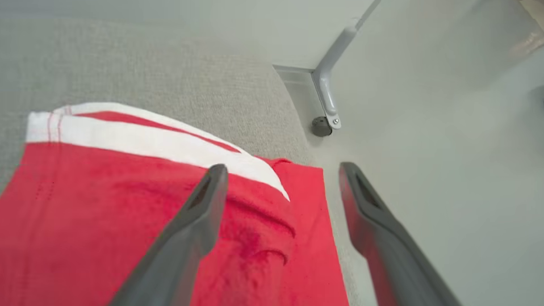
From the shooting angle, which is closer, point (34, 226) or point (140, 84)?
point (34, 226)

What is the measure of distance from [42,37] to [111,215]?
18.4cm

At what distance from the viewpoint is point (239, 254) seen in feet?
0.672

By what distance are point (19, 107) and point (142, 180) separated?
0.109m

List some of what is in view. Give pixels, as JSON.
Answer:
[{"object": "pale floor", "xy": [447, 88]}, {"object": "white band", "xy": [128, 138]}]

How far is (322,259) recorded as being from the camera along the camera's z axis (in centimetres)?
24.6

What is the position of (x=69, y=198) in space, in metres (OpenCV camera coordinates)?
(-0.140, 0.031, 0.189)

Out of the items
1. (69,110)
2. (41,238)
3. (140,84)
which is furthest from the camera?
(140,84)

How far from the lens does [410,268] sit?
0.065 m

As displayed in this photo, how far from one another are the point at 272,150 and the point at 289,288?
13.4 cm

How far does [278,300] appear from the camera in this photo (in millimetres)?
212

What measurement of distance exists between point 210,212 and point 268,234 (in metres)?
0.143

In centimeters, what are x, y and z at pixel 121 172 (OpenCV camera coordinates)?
(-11.4, 1.5, 20.9)

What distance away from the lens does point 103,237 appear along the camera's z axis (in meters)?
0.183

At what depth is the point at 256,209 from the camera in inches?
8.86

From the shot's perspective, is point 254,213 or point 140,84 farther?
point 140,84

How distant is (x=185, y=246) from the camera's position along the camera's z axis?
0.074 metres

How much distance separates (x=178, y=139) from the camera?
0.794 feet
